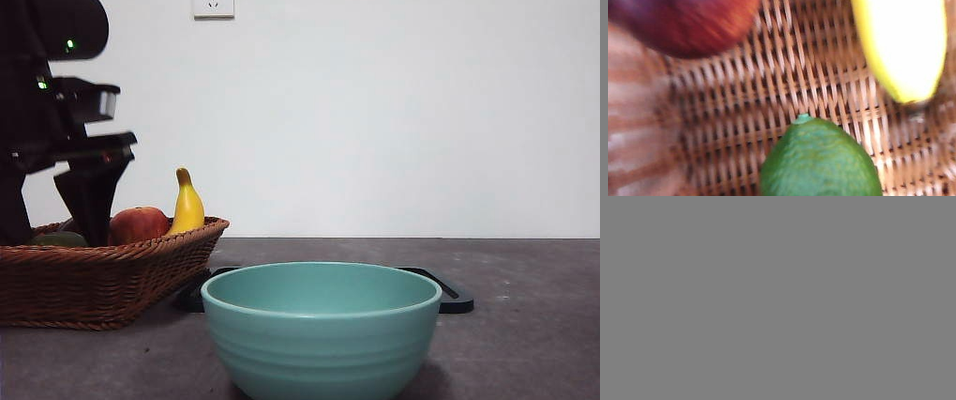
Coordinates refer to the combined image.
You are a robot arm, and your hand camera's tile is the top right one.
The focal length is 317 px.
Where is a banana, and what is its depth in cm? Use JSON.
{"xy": [897, 25], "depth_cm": 13.5}
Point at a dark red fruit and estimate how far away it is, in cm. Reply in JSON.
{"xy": [677, 4], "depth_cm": 11.2}
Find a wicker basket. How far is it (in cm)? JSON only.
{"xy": [811, 67], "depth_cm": 17.3}
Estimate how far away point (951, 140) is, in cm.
17.4
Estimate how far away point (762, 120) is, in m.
0.172
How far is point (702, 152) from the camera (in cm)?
17.0
